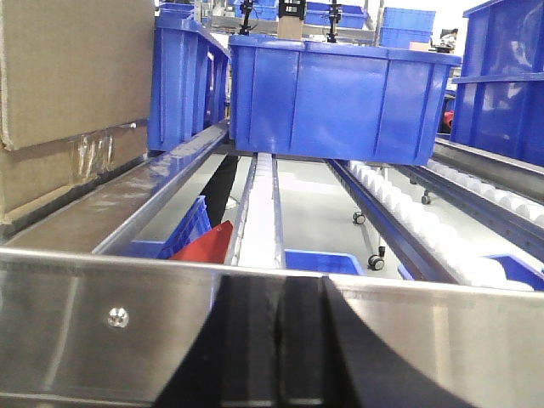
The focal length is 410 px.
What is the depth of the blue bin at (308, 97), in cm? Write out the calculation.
Physical size ≈ 33.1 cm
Endpoints: (233, 91), (440, 109)
Size in the image = √((440 - 233)² + (109 - 91)²) = 208 px
Depth = focal length · physical size / size in the image = 410 · 33.1 / 208 = 65.2 cm
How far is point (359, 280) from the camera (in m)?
0.197
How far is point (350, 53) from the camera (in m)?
0.625
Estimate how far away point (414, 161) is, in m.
0.687
